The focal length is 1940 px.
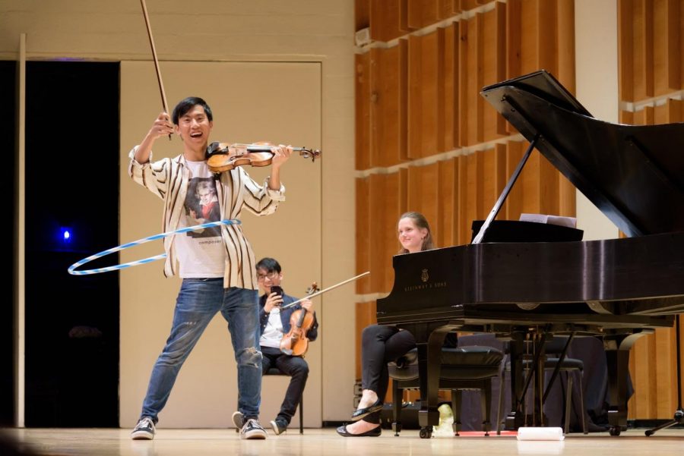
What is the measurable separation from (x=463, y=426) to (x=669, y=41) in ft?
9.59

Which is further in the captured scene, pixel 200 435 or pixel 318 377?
pixel 318 377

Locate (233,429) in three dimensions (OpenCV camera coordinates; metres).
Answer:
(-0.86, 1.60, 15.37)

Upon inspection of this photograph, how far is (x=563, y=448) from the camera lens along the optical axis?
21.1 ft

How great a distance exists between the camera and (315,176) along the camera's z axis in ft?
56.1

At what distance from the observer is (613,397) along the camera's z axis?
9.50 meters

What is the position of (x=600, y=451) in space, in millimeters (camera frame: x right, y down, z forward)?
(816, 705, 6117)

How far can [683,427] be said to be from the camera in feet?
40.6

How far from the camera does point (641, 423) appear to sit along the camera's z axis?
41.9ft

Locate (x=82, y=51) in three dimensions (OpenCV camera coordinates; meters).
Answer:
(-2.27, -1.54, 16.98)

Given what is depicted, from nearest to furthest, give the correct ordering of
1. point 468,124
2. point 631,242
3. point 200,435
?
point 631,242, point 200,435, point 468,124

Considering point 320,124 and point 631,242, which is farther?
point 320,124

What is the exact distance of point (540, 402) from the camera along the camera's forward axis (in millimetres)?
8406

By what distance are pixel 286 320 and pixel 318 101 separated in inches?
180

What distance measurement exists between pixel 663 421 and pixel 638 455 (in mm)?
7161

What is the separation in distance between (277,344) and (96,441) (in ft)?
15.6

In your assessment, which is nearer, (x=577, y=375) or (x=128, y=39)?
(x=577, y=375)

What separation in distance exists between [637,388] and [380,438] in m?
3.90

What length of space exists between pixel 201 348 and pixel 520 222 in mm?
8749

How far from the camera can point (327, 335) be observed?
663 inches

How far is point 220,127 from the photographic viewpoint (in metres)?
17.1

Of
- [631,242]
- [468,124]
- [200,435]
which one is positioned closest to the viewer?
[631,242]

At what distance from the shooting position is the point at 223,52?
17156mm
